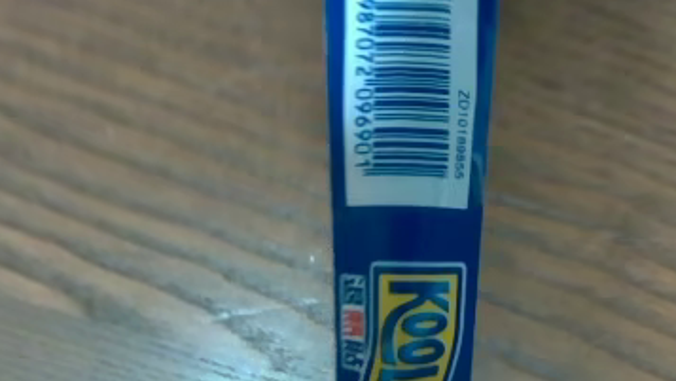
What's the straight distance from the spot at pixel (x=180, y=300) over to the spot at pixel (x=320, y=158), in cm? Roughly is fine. 6cm
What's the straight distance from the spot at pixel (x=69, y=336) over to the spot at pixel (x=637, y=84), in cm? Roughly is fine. 20cm
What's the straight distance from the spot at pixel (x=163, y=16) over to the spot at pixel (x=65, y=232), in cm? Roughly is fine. 7cm
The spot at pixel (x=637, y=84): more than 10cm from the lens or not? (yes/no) yes
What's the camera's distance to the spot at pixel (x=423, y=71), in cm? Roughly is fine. 7cm
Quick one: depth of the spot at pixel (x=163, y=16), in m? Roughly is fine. 0.19m
